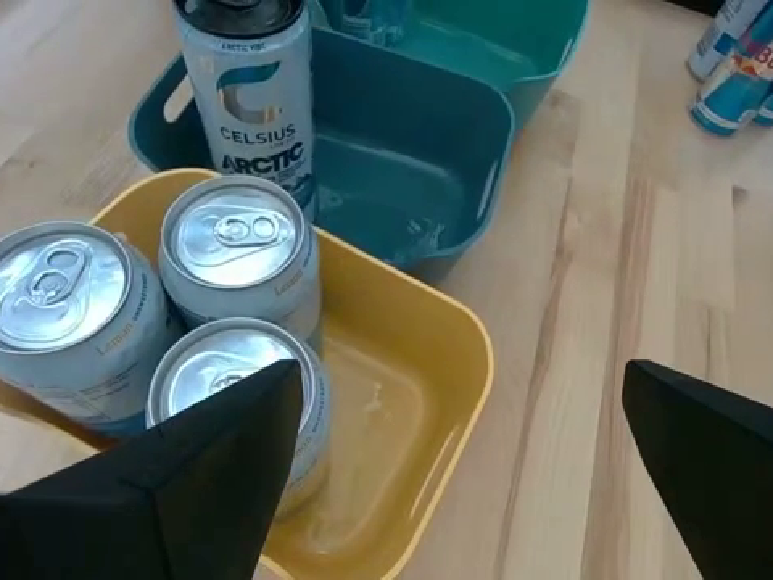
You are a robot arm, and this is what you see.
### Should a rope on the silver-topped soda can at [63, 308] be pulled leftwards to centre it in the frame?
no

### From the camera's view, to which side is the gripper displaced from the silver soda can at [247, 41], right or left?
right

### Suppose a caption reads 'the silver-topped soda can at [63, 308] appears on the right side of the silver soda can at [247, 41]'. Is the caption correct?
no

